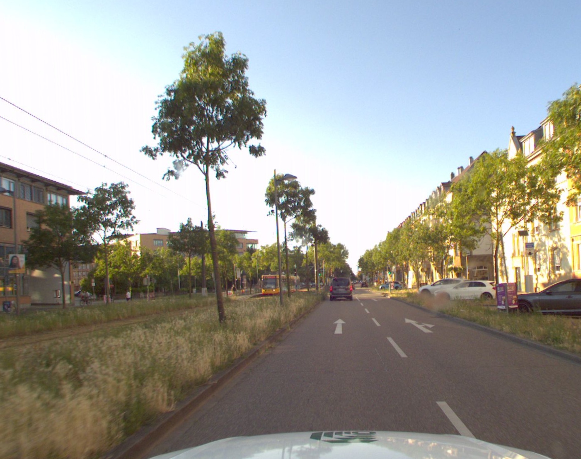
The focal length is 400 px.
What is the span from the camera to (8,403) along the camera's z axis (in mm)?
3573

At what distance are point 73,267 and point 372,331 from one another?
124 ft

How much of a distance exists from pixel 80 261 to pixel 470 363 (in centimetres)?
3894

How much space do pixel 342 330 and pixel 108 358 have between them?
7.90 meters

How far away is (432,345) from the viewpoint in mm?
8810

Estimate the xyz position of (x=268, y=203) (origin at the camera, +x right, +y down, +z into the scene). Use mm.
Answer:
(-1111, -1399, 23990)

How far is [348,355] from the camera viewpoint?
798 cm

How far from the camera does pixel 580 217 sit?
89.9 ft

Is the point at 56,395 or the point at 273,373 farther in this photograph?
the point at 273,373

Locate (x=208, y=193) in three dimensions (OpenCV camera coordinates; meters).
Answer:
(-2.13, -0.92, 11.45)

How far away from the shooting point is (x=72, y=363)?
643 centimetres

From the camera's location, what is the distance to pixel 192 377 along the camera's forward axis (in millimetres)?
5697

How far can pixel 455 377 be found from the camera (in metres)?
5.89

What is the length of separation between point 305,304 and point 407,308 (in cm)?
563

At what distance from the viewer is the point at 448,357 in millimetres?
7308

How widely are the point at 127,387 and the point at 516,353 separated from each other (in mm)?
7003

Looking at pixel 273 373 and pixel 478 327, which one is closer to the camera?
pixel 273 373

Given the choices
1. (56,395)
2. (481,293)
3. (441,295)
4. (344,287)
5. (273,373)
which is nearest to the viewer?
(56,395)

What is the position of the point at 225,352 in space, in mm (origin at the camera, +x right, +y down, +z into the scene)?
(-1100, 2140, 7053)

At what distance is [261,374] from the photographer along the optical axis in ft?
21.7

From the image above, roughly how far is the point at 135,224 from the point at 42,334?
1060 cm

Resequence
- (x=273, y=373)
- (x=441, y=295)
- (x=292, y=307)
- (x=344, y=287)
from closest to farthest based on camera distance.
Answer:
(x=273, y=373) < (x=292, y=307) < (x=441, y=295) < (x=344, y=287)

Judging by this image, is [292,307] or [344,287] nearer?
[292,307]
